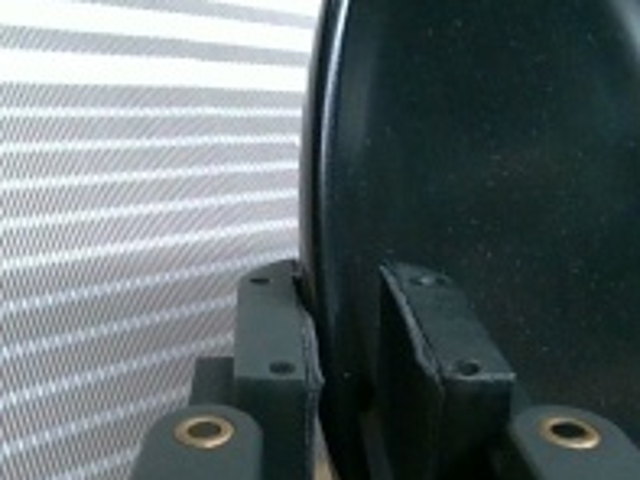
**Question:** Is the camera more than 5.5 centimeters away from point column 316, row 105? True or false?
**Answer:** true

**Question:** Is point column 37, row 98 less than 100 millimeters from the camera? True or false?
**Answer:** false

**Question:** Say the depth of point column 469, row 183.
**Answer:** 17.8 centimeters

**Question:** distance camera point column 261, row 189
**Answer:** 28.5 centimeters

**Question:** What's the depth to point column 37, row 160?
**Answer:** 22.2 centimeters

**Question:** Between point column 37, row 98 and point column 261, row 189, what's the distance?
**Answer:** 9.2 centimeters

